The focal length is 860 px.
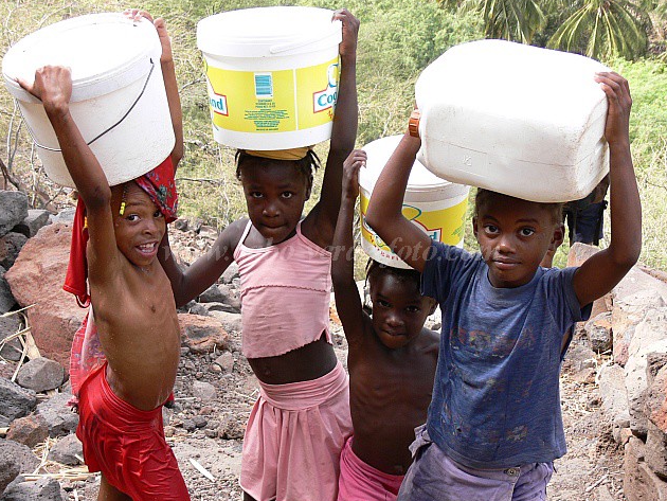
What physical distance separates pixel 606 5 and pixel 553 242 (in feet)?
80.0

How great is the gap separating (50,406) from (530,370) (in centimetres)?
272

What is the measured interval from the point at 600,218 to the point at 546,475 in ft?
10.5

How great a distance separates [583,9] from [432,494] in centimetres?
2484

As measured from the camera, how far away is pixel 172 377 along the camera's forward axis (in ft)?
8.41

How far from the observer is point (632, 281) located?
17.4 ft

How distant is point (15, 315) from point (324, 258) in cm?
266

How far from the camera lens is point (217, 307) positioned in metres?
5.49

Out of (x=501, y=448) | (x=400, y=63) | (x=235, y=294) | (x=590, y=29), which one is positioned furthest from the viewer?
(x=590, y=29)

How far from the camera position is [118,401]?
8.11ft

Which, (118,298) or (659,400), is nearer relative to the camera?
(118,298)

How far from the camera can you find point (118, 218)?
2.35 metres

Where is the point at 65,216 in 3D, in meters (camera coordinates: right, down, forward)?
(-1.80, -0.23, 5.77)

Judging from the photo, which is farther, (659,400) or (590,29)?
(590,29)

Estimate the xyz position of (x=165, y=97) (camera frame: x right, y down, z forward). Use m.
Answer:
(-0.45, -0.41, 2.29)

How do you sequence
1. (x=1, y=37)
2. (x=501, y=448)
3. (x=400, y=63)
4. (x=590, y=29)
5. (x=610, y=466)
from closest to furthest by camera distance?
1. (x=501, y=448)
2. (x=610, y=466)
3. (x=1, y=37)
4. (x=400, y=63)
5. (x=590, y=29)

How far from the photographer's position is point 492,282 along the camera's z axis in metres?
2.13

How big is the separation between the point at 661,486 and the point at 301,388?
4.58ft

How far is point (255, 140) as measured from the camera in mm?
2510

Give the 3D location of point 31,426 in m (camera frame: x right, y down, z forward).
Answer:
(-1.31, 0.76, 3.72)

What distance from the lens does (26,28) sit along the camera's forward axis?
9482 millimetres

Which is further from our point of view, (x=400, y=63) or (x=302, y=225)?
(x=400, y=63)

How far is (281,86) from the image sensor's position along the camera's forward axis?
2.44 m
